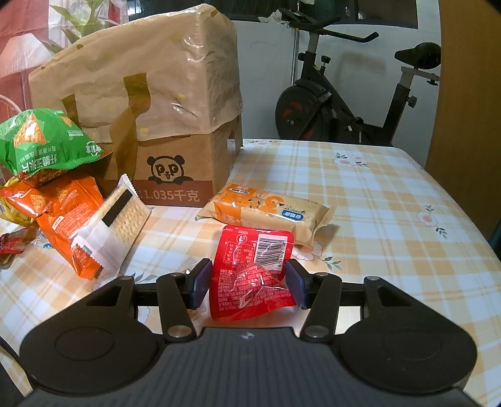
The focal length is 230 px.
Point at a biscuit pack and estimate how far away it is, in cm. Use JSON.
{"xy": [266, 213], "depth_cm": 20.5}
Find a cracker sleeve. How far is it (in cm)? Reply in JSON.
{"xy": [116, 225], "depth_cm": 19.4}
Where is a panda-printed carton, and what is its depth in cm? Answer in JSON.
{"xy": [175, 175], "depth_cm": 24.7}
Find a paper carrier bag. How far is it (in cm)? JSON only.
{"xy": [150, 94], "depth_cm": 19.5}
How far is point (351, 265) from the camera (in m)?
0.18
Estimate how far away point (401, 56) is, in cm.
66.9
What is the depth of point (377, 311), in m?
0.06
